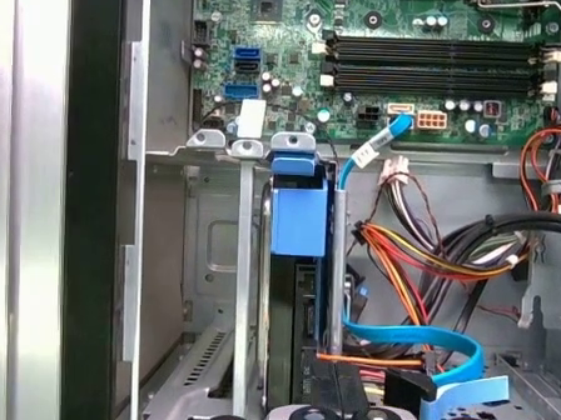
Pick the nearer of the surface at 104,306 and the surface at 480,299. the surface at 104,306
How far does the surface at 517,249 sit from the surface at 104,306? 25 cm
I'm wondering how far the surface at 537,16 is from the surface at 480,299. 20 cm
Report the depth value at the surface at 517,249. 31 cm
Please tell me the depth of the surface at 129,149 as seen from the camera. 19 cm
What's the camera's distance to the surface at 495,273? 28 cm
Given 80 cm, is the surface at 537,16 nearer the camera than that? yes
